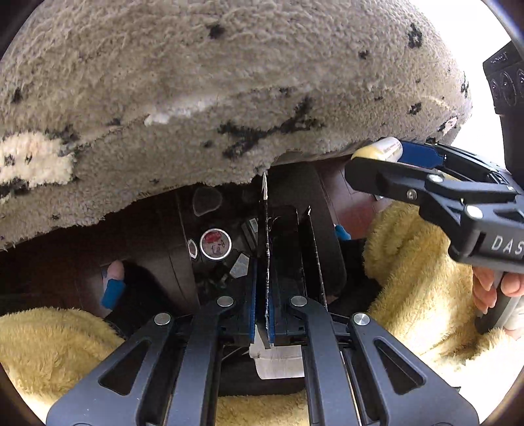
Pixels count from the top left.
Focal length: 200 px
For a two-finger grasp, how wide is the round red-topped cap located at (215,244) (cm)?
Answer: roughly 6.7 centimetres
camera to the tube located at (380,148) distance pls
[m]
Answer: roughly 0.098 metres
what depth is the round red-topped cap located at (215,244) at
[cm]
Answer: roughly 40.2 centimetres
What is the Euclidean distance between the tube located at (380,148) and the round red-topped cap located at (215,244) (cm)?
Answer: roughly 36.1 centimetres
